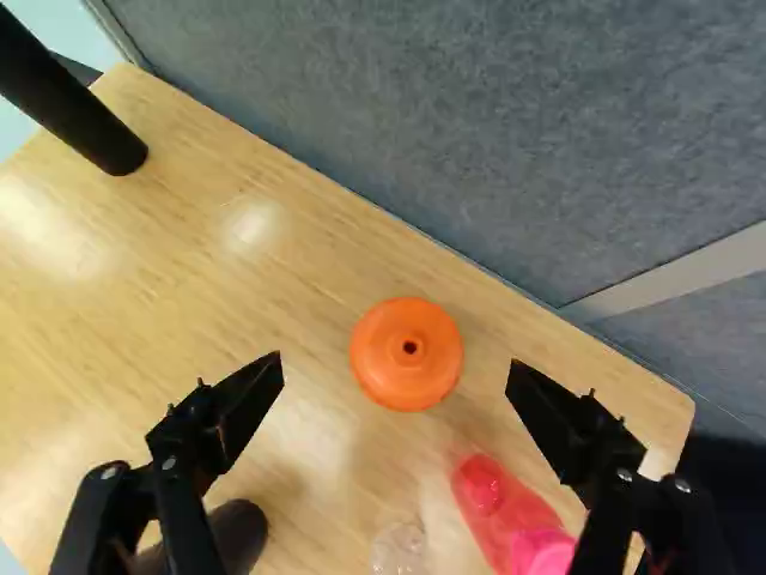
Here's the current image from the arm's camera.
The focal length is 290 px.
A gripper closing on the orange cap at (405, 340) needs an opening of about 7 cm.
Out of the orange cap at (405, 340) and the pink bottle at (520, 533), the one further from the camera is the pink bottle.
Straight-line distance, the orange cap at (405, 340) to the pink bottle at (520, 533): 16 cm.
